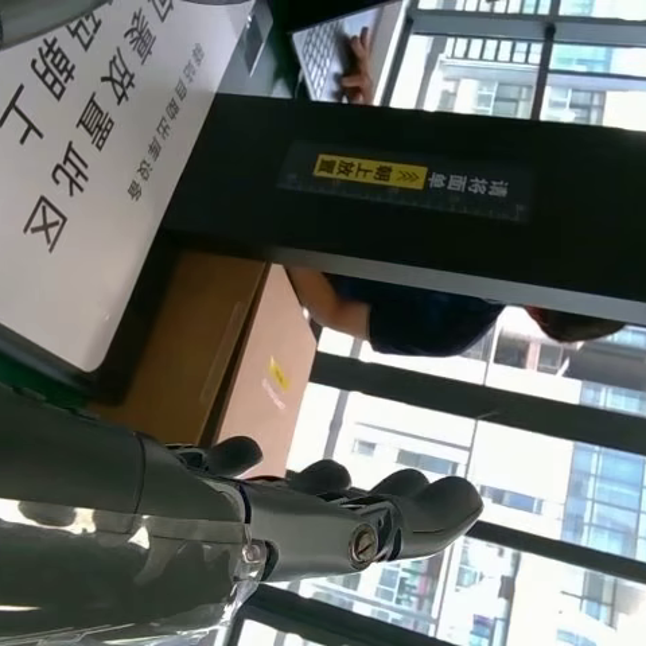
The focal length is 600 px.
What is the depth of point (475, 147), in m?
0.469
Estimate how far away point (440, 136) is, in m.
0.481
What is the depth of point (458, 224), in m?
0.448
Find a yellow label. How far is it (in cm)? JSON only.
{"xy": [384, 174], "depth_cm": 47.9}
